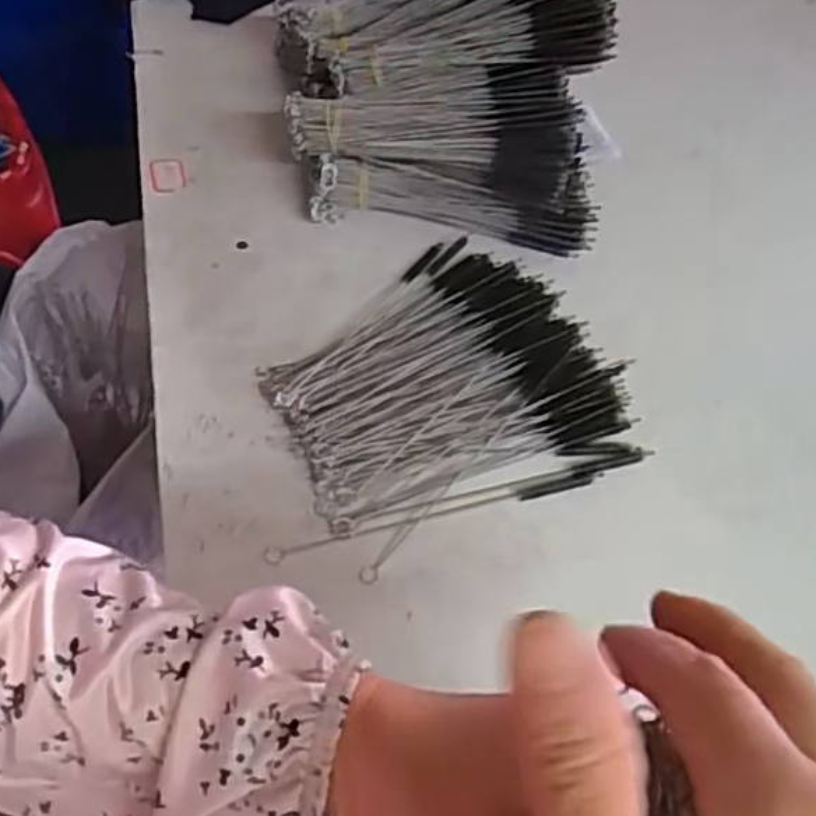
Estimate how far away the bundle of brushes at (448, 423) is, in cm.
53.2
